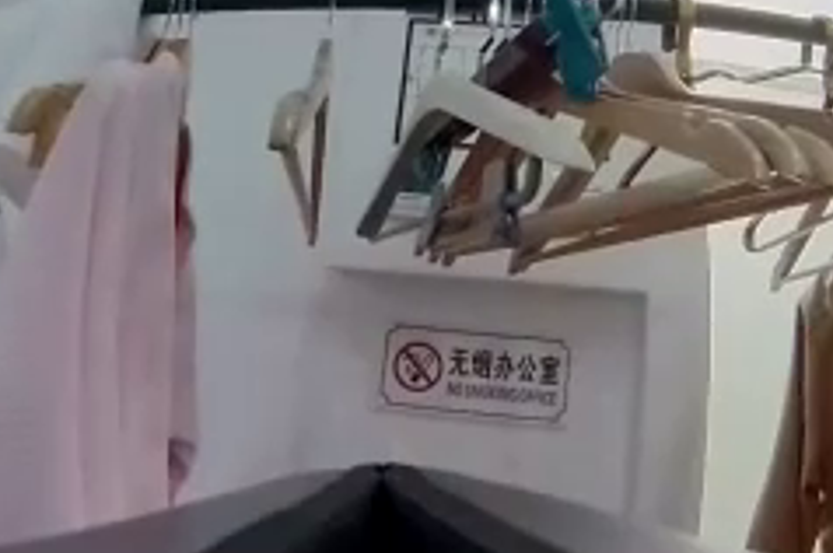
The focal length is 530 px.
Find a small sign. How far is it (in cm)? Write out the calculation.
Pixel: (474, 358)
Edges: (384, 367), (569, 383)
Span in pixels = sqrt((569 - 384)**2 + (383 - 367)**2) = 186 px
True span ~ 24.7 cm
Depth = focal length * true span / span in pixels = 530 * 24.7 / 186 = 70.4 cm
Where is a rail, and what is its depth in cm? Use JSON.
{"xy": [302, 1], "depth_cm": 46.6}
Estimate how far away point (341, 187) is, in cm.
75.4
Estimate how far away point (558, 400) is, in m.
0.649
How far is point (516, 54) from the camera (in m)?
0.370
